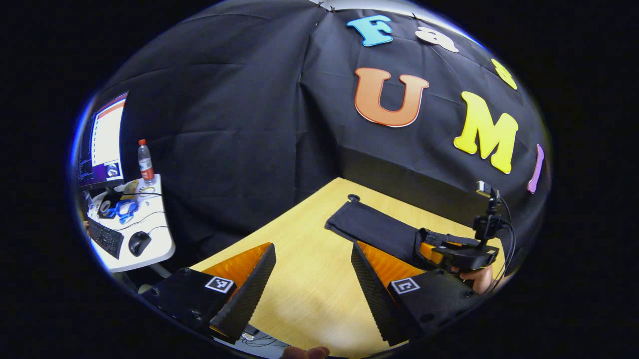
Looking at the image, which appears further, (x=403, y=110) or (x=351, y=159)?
(x=351, y=159)

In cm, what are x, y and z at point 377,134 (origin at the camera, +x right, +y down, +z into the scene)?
(23.5, -21.5, 57.7)

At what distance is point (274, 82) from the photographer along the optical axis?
552 millimetres

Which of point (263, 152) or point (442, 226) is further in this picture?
point (263, 152)

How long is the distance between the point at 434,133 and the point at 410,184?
0.26 metres

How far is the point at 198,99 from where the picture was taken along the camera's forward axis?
39.3cm

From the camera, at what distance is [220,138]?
1.764ft

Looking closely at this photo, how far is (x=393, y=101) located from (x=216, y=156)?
2.479ft

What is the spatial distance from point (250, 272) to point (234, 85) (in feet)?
2.27

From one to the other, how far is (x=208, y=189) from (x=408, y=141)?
863 mm

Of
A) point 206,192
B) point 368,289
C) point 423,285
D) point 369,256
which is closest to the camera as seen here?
point 423,285

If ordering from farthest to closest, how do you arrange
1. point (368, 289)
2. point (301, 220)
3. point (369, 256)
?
point (301, 220), point (369, 256), point (368, 289)

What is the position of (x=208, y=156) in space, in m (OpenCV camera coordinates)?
(-0.445, -0.122, 0.537)

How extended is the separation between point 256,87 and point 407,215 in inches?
33.68

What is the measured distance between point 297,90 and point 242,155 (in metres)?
0.43

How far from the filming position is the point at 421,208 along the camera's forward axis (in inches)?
23.54

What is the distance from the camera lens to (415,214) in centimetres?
56.4

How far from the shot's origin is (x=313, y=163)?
81.1cm

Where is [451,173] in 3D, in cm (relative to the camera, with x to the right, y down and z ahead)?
(51.5, -4.1, 46.1)

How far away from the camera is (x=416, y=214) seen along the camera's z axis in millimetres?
558

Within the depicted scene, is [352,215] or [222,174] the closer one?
[352,215]

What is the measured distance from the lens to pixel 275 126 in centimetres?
66.6

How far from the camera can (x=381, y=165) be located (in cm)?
61.5
